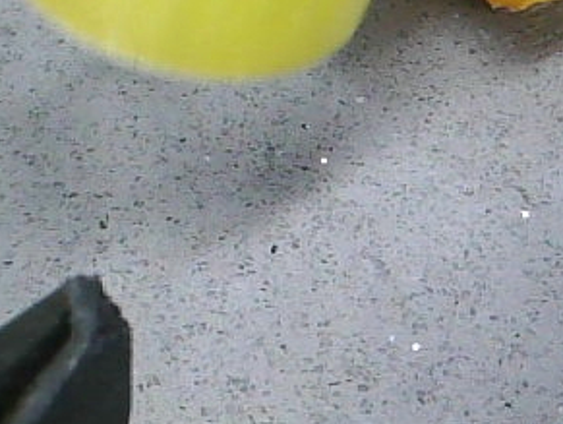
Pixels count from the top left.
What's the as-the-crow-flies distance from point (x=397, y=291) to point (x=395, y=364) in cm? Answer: 2.8 cm
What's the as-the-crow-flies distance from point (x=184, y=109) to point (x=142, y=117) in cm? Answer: 1.7 cm
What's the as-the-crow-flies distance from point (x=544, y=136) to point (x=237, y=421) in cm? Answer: 16.7 cm
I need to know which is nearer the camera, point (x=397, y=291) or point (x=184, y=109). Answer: Point (x=397, y=291)
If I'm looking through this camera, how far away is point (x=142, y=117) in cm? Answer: 38.3 cm
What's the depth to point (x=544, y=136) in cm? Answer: 37.5 cm
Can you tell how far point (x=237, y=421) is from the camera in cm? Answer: 30.8 cm
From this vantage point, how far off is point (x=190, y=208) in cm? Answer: 35.7 cm
